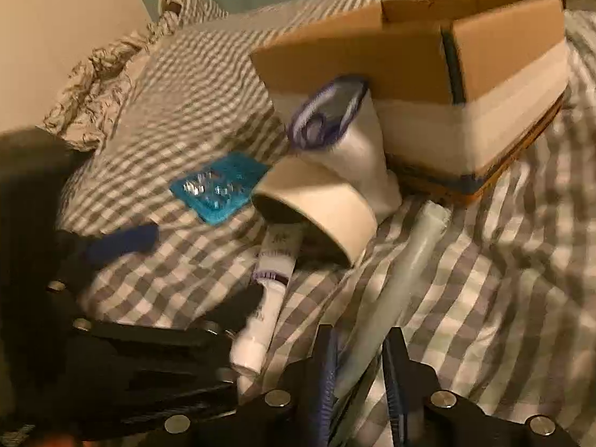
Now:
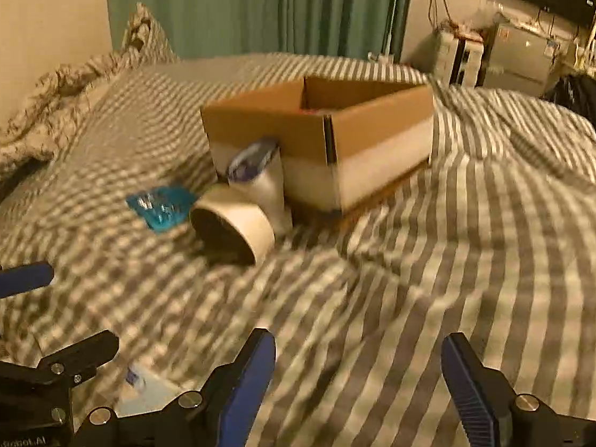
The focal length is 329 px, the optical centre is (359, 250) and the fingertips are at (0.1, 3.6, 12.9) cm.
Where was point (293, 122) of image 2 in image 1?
[387, 46]
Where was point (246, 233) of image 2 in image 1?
[332, 225]
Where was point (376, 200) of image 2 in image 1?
[513, 156]
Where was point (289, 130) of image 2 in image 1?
[381, 60]
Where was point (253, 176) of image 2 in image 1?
[335, 135]
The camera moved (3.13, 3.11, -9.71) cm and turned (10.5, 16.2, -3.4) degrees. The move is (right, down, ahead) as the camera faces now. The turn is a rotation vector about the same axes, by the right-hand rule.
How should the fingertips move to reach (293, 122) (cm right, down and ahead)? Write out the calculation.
Same point in image 1: (387, 46)
Lens distortion: too large to triangulate
Estimated depth ~ 26.0 cm
Right of the camera ~ -5.6 cm
Down from the camera ~ -10.8 cm
From the fingertips = (right, down, depth) - fingertips = (-5.6, -10.8, 26.0) - (0.1, 3.6, 12.9) = (-5.7, -14.4, 13.1) cm
Between the fingers? no
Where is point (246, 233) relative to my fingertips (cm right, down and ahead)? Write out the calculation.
Same point in image 1: (332, 225)
Lens distortion: small
Without the rotation = (332, 225) rotated by (-10.5, -16.2, 3.4) degrees = (233, 282)
Shift in y = 282 - 233 = 49 px
Pixels from centre = 282 - 250 = 32 px
Depth = (focal length * move down - pixels from centre * move ahead) / shift = (329 * 3.11 - 32 * (-9.71)) / 49 = (1023.19 - (-310.72)) / 49 = 1333.91 / 49 = 27.2 cm
Right of the camera ~ -9.7 cm
Down from the camera ~ -1.5 cm
From the fingertips = (right, down, depth) - fingertips = (-9.7, -1.5, 27.2) - (0.1, 3.6, 12.9) = (-9.8, -5.1, 14.3) cm
Between the fingers? no
